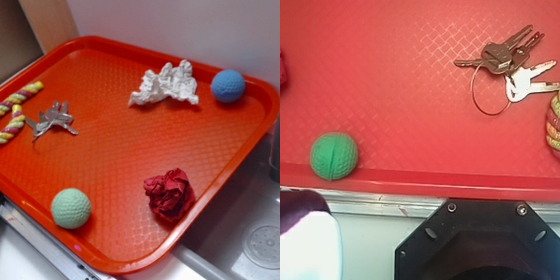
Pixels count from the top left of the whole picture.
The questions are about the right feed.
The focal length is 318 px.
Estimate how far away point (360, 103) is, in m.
0.30
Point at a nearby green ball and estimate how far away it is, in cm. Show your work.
Position in the image: (332, 155)
Endpoints: (311, 157), (358, 157)
Size in the image = 358 - 311 = 47 px
Actual size: about 4.0 cm
Depth = focal length * actual size / size in the image = 318 * 4.0 / 47 = 27.1 cm
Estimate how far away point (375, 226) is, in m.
0.29
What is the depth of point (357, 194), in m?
0.29
